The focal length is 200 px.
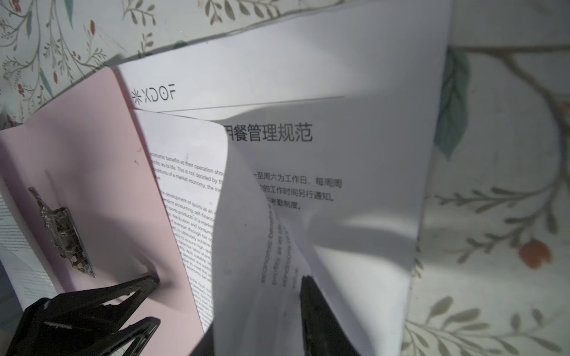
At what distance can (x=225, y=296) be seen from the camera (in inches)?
2.98

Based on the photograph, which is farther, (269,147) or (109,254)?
(109,254)

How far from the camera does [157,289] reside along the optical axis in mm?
207

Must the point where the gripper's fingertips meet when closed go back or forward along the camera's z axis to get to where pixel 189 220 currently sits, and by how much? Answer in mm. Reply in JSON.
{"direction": "forward", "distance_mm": 58}

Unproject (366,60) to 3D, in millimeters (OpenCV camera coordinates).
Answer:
(36, -41, 78)

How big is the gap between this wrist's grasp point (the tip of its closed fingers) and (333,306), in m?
0.046

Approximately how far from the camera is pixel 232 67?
10.4cm

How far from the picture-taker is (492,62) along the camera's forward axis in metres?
0.063

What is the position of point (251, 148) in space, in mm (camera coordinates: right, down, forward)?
(-13, -13, 112)

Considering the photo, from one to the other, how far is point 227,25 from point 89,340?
0.279 metres

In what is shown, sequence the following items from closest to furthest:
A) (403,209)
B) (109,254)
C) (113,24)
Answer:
(403,209)
(113,24)
(109,254)

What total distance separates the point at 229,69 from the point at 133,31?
0.078 meters

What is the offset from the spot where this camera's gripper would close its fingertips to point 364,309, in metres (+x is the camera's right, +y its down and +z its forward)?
(0.049, 0.018, 0.013)

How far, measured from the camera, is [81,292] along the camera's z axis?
180 mm

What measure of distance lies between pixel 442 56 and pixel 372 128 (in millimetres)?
30

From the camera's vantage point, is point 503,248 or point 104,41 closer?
point 503,248

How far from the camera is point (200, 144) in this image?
0.416ft

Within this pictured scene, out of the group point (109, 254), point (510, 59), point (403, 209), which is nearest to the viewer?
point (510, 59)

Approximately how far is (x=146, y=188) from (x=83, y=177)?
105 mm

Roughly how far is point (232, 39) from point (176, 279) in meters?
0.189

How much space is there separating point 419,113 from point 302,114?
0.150ft

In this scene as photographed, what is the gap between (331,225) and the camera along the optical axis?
10.3cm

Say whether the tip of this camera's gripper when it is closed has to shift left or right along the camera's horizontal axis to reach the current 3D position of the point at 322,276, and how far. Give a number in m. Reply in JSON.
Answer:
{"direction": "right", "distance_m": 0.028}

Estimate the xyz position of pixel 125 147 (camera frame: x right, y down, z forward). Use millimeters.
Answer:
(-121, -19, 161)

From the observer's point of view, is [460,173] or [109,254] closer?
[460,173]

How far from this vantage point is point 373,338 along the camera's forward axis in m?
0.110

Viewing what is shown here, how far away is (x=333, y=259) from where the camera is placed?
107 mm
